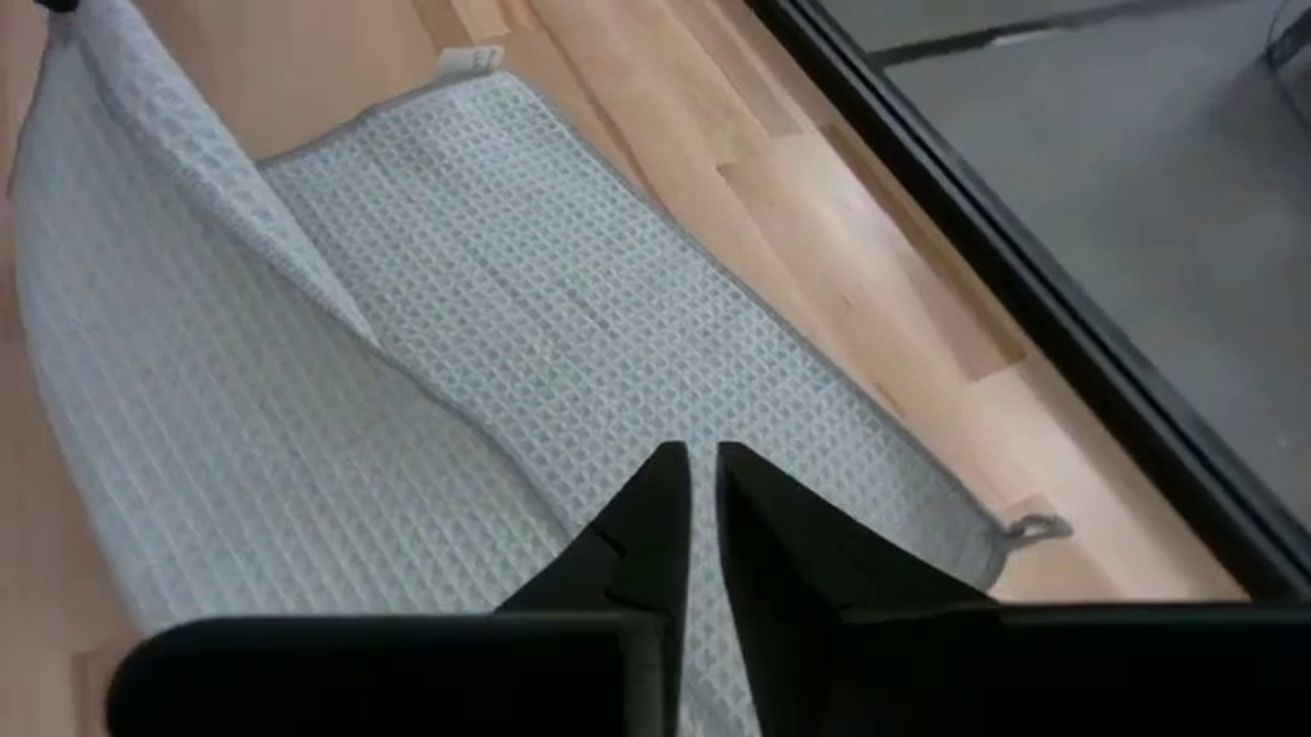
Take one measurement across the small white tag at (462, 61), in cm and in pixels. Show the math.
True size ≈ 3.6 cm
Edges: (437, 64), (502, 57)
Size in the image = √((502 − 437)² + (64 − 57)²) = 65 px
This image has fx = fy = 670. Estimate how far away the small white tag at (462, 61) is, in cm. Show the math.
Distance from the camera = focal length × true size / size in the image = 670 × 3.6 / 65 = 37.1 cm
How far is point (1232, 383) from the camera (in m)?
1.469
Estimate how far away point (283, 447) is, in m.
0.251
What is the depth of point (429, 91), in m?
0.356
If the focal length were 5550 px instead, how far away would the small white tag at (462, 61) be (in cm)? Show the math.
Distance from the camera = focal length × true size / size in the image = 5550 × 3.6 / 65 = 307.4 cm
